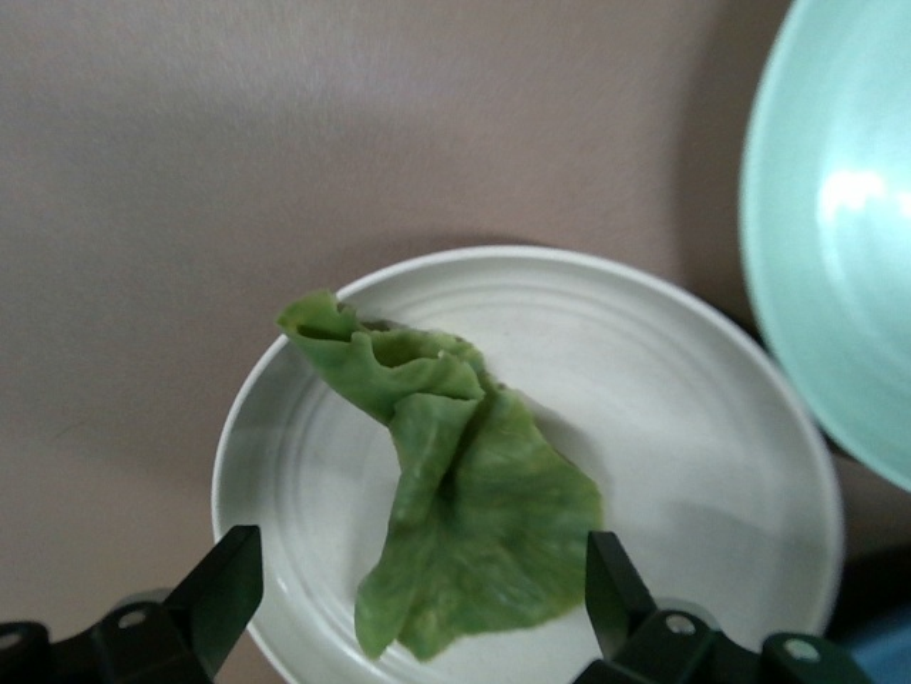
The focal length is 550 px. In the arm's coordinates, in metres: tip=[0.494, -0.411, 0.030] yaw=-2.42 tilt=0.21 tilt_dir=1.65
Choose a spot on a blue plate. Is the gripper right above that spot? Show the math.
Blue plate: at (827, 163)
Where the gripper would land: (435, 524)
Offset right in the image ≈ 0.108 m
Offset up in the image ≈ 0.110 m
Image right, in the arm's axes = (cos(yaw), sin(yaw)) = (cos(-2.42), sin(-2.42)) = (-0.751, -0.661)
Image up, in the arm's axes = (-sin(yaw), cos(yaw)) = (0.661, -0.751)
Move = offset right × image right + offset up × image up = 0.108 × (-0.751, -0.661) + 0.110 × (0.661, -0.751) = (-0.008, -0.154) m
Goal = tip + move = (0.494, -0.411) + (-0.008, -0.154) = (0.486, -0.565) m
Length of the move = √((-0.008)² + (-0.154)²) = 0.154 m
Lined up (within 0.02 m)? 0.154 ≥ 0.02, so no
